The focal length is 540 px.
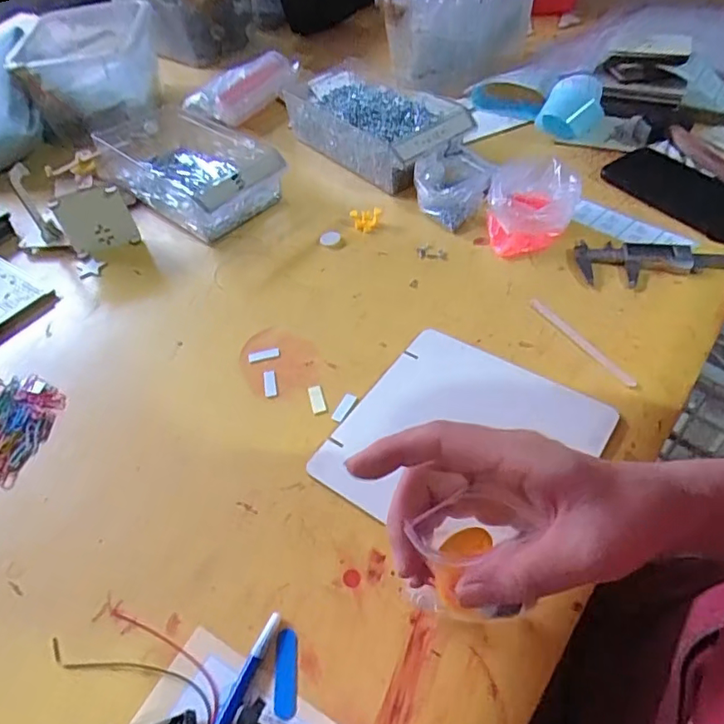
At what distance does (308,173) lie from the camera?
70.0cm

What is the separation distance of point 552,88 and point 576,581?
66.8 centimetres

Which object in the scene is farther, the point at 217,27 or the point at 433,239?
the point at 217,27

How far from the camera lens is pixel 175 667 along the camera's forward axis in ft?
1.09

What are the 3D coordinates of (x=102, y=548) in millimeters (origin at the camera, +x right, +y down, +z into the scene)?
(-188, 135, 390)

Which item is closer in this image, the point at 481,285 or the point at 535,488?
the point at 535,488

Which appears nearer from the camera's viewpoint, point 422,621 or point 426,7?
point 422,621

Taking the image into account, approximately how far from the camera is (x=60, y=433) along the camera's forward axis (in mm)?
462

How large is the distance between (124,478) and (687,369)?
1.552 feet

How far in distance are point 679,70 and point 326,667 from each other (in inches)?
31.43

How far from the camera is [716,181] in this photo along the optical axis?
1.993 ft

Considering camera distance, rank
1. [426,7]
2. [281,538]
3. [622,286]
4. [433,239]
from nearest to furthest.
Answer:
[281,538] < [622,286] < [433,239] < [426,7]

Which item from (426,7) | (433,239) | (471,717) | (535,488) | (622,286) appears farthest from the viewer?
(426,7)

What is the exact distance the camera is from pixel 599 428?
412mm

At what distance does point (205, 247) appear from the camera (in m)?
0.61

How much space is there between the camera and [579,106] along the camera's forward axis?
2.243ft

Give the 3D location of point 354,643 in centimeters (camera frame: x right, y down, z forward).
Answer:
(-0.5, 17.6, 33.6)

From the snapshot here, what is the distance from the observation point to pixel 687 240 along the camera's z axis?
21.52 inches

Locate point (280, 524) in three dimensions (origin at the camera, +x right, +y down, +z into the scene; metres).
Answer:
(-0.060, 0.118, 0.392)

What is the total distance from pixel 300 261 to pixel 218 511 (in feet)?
0.96

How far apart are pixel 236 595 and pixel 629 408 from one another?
0.33 m

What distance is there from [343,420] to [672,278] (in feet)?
1.14

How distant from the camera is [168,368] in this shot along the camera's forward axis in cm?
50.4
